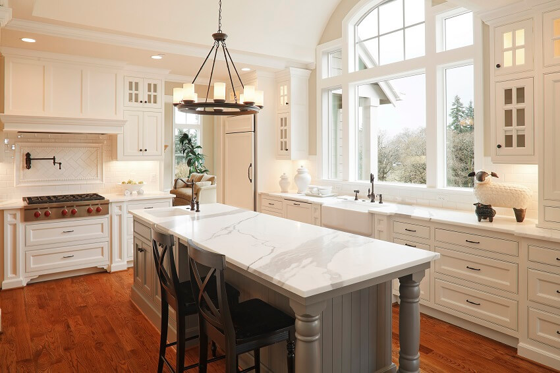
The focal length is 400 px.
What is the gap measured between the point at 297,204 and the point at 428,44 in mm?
2475

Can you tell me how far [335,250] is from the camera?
241 cm

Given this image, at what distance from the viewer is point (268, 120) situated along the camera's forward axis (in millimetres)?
6312

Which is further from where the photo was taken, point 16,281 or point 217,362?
point 16,281

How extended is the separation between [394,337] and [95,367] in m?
2.31

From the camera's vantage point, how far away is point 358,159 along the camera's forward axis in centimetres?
570

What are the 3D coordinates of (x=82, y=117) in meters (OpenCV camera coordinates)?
(-2.52, -0.88, 5.14)

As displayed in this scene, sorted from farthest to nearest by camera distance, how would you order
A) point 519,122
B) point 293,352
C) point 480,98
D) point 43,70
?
point 43,70 > point 480,98 > point 519,122 > point 293,352

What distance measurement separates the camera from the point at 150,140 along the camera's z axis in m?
5.87

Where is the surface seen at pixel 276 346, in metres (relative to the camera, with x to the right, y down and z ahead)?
(-0.02, 0.99, 2.50)

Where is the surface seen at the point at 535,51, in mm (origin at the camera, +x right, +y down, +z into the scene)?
(2001, -1056, 3168)

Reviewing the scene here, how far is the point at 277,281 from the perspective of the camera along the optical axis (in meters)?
1.84

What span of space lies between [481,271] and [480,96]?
175 centimetres

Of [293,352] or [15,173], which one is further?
[15,173]

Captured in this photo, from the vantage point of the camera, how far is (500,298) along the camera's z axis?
3217 millimetres

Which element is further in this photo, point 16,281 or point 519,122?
point 16,281

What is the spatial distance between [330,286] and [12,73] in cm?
486

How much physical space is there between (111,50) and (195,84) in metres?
2.56

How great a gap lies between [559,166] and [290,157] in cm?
367

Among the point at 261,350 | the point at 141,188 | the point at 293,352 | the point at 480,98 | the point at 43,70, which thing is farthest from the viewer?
the point at 141,188

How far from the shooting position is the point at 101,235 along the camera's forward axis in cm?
517

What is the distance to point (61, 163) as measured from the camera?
5.47 meters

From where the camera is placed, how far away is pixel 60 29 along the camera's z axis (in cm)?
429
